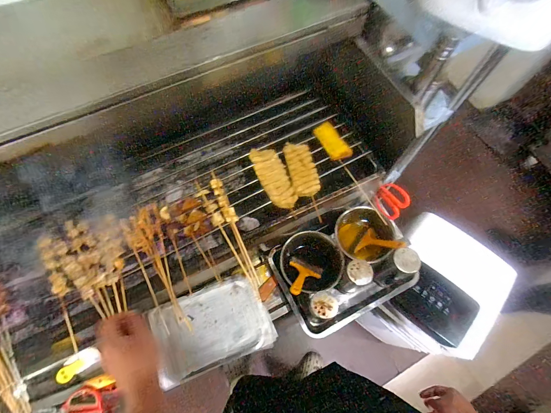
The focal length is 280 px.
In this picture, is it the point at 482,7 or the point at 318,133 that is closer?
the point at 482,7

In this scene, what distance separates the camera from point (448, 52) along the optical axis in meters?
0.549

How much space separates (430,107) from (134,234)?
90.1 centimetres

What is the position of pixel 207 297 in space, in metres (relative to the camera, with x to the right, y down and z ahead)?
(-0.186, 0.250, 0.764)

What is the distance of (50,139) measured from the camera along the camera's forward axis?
23.63 inches

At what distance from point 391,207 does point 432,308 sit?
34.2 centimetres

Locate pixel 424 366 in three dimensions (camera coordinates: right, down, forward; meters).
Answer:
(0.813, 0.880, 1.513)

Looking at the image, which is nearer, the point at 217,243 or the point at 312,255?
the point at 217,243

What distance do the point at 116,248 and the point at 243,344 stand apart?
376 mm

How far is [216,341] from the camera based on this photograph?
0.712m

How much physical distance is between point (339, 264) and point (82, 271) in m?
0.595

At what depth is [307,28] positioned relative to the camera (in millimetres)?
677

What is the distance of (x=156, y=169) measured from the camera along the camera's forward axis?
2.525 ft

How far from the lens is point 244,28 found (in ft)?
2.270

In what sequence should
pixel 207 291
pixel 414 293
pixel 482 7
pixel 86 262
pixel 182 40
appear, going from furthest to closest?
pixel 414 293 > pixel 207 291 > pixel 182 40 > pixel 86 262 > pixel 482 7

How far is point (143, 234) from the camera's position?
624mm

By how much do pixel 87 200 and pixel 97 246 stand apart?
0.380 ft

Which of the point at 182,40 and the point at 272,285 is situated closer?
the point at 182,40

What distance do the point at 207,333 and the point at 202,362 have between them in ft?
0.217

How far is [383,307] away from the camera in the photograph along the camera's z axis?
3.111 feet

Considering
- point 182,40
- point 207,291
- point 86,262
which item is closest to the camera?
point 86,262

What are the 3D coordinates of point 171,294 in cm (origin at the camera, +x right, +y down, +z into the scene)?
(-21.7, 18.5, 58.4)

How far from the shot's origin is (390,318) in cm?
97.2
